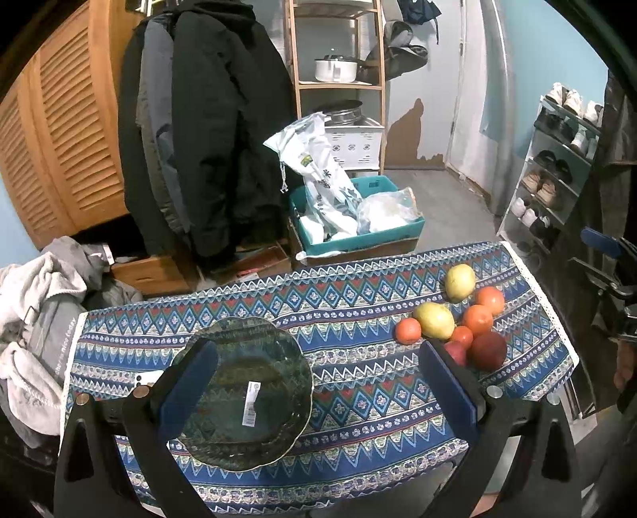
How far away from the viewer does pixel (173, 379) sit? Tell me briefly.
Answer:
From where the picture was taken, pixel (173, 379) is about 72 millimetres away.
How far away from the viewer does pixel (120, 265) sit? Tell me briefly.
Answer:
From where the picture was taken, pixel (120, 265) is about 748 millimetres away.
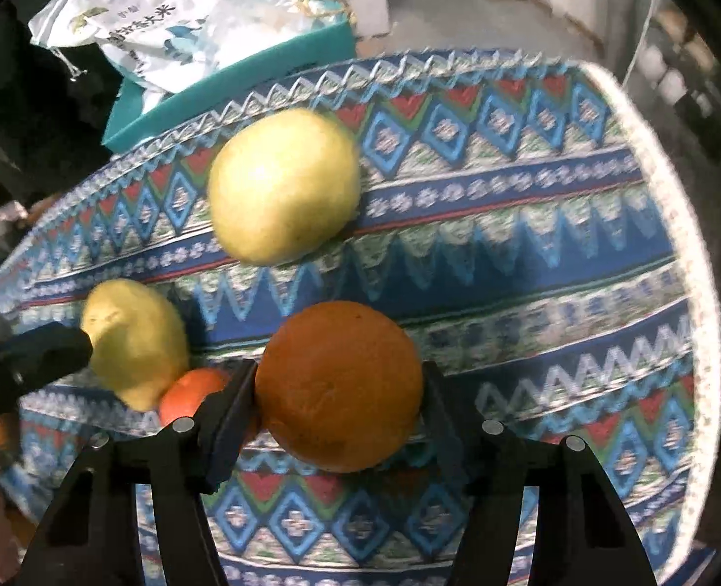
How far away from the viewer does pixel (347, 213) sit? Tell me briefly.
Answer:
From where the picture was taken, pixel (347, 213) is about 136 millimetres away.
How far away from the viewer does pixel (204, 238) sit? Tell me briefly.
Answer:
From where the picture was taken, pixel (204, 238) is about 177 millimetres away.
